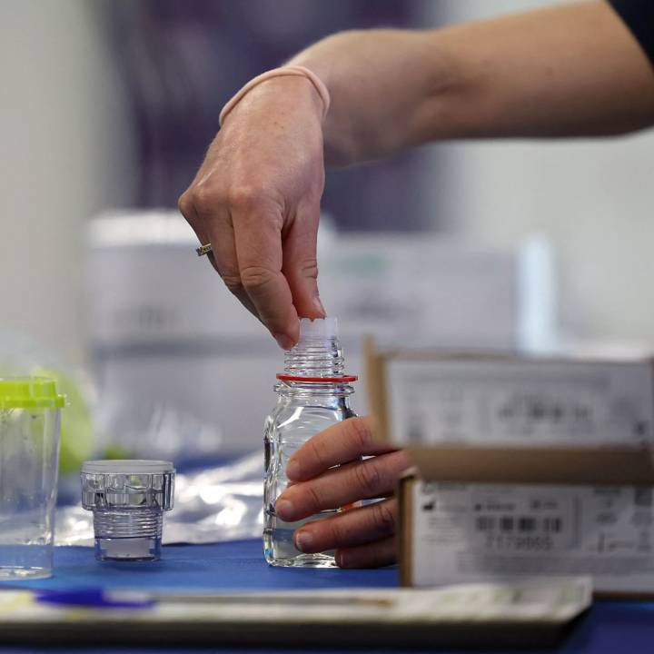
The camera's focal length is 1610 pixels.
How far away does the glass sample bottle sit from the point where this was shot?
A. 0.80 m B. 0.52 m C. 0.34 m D. 1.22 m
A.
What's the camera's distance to the ridged plastic cap at (x=127, y=467)?
A. 0.76 m B. 0.46 m
A.
need width of the glass sample bottle
A. 0.06 m B. 0.04 m C. 0.09 m
B.
Please tell me how long the red ring on bottle neck is.
A. 0.04 m B. 0.08 m
A.
depth from camera for the white bottle cap at (x=318, y=329)
A. 0.79 m B. 1.47 m C. 0.43 m D. 2.74 m
A.
Estimate the actual length of the ridged plastic cap at (x=127, y=467).
A. 0.02 m B. 0.04 m C. 0.03 m D. 0.07 m
B.
Let me know the length of the glass sample bottle.
A. 0.12 m B. 0.02 m C. 0.07 m D. 0.04 m
A.
